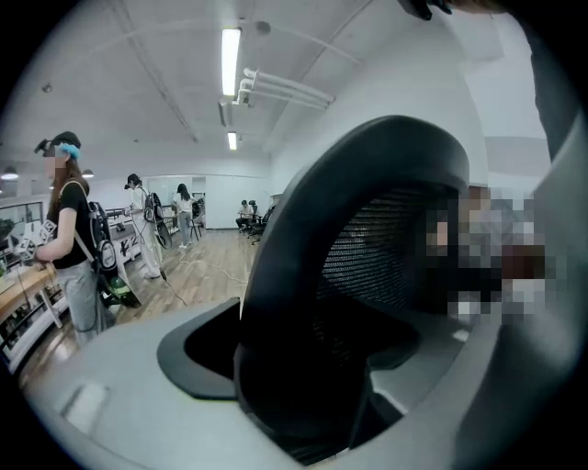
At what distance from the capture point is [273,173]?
5206 mm

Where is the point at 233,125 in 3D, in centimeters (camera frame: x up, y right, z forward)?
(299.9, -167.4, 314.3)

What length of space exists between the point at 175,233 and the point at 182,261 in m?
2.963

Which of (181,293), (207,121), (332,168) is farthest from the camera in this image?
(207,121)

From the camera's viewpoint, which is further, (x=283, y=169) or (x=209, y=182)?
(x=209, y=182)

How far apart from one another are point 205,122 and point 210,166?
1.873 meters

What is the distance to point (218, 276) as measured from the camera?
2.098 m

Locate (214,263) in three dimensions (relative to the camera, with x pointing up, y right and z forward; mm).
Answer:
(-644, -1582, 2521)

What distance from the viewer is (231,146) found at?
12.576 ft

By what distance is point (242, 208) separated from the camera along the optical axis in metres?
5.239

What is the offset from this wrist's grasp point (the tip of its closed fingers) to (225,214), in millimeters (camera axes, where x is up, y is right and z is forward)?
(779, -2812, 5250)

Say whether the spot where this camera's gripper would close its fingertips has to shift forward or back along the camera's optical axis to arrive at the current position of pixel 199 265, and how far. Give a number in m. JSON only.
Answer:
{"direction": "forward", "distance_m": 2.276}

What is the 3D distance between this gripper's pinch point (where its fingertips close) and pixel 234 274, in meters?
2.475

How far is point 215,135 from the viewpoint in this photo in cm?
403.0

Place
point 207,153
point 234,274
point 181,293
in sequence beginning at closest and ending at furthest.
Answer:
point 181,293, point 234,274, point 207,153

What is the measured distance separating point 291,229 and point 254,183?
6.098 m

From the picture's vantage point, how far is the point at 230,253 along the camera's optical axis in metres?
3.135

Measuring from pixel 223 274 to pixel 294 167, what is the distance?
9.195ft

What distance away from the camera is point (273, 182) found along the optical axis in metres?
5.178

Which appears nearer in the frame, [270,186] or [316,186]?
[316,186]

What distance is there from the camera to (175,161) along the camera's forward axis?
412.5 centimetres

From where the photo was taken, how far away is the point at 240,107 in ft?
8.025

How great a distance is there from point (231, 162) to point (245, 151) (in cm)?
76.3

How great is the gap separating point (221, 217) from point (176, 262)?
329.0 cm

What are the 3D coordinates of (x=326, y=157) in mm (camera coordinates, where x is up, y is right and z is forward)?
(41, 18, 70)

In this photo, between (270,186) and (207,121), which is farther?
(270,186)

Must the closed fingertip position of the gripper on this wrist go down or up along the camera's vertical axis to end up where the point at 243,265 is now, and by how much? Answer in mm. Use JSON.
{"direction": "down", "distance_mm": 613}
